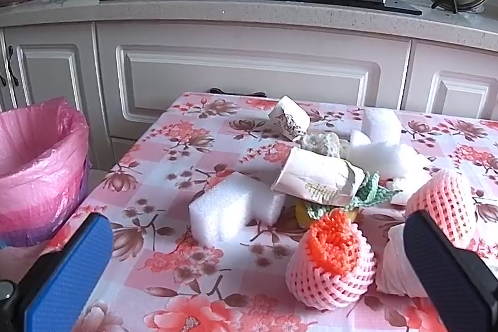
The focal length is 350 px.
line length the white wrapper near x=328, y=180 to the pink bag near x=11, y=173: 0.37 m.
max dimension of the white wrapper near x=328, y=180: 0.09 m.
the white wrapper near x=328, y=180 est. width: 0.05 m.
